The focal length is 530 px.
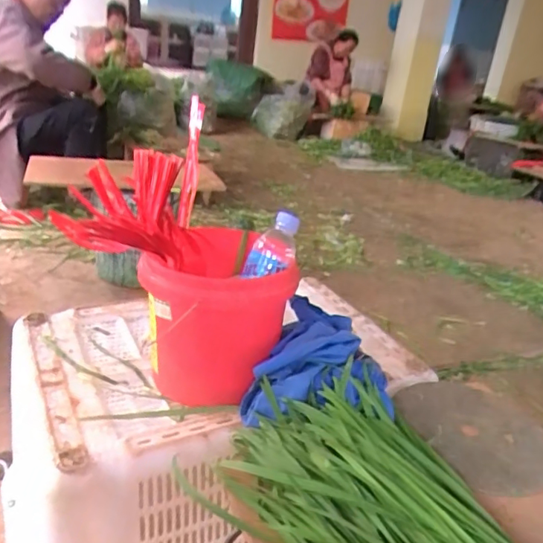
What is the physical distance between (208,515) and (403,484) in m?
0.272

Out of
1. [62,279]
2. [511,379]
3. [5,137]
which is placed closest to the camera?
[511,379]

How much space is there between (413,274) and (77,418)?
6.174 feet

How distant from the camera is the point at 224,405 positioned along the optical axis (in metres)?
0.699

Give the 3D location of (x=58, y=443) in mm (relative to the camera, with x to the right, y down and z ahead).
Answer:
(-246, 199, 608)

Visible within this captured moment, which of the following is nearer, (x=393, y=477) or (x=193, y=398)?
(x=393, y=477)

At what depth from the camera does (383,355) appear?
88.5cm

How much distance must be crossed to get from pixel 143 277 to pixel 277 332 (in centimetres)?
18.4

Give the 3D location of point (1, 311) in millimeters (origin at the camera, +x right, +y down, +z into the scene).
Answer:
(-813, 120, 1581)

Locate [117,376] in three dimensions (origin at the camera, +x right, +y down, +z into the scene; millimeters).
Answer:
(-220, 151, 754)

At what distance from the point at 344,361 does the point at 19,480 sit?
620 mm

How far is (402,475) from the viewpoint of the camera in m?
0.535

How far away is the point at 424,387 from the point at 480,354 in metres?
1.038

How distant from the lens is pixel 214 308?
63.5 centimetres

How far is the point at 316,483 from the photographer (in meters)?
0.527

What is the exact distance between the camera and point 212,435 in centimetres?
64.9

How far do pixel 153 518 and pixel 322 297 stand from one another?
56.4 cm

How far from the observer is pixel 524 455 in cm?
66.2

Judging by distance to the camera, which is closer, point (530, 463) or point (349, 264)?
point (530, 463)

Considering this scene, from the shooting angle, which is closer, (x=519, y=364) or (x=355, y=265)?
(x=519, y=364)

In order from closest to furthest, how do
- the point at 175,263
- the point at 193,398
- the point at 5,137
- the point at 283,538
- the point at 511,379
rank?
the point at 283,538 → the point at 175,263 → the point at 193,398 → the point at 511,379 → the point at 5,137

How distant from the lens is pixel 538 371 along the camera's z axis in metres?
1.642

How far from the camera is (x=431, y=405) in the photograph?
2.455ft
